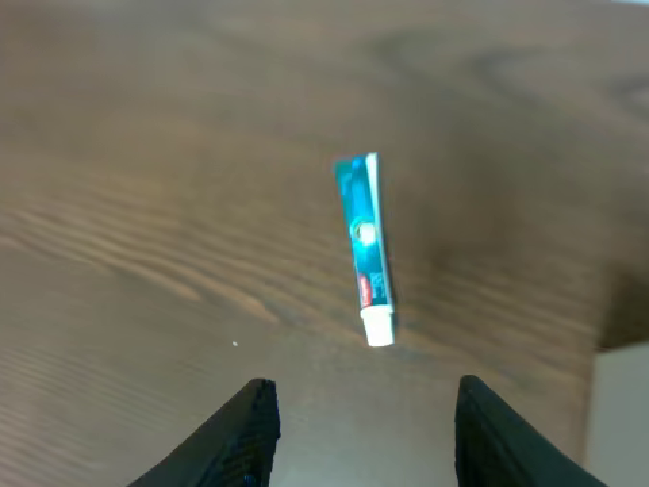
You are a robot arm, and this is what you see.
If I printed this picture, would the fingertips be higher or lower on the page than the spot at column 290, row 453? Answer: Higher
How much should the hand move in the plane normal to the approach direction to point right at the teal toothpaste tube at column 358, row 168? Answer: Right by 0.1 in, then down by 1.0 in
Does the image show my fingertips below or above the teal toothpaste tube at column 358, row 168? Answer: Below
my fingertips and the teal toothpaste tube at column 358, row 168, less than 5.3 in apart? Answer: No
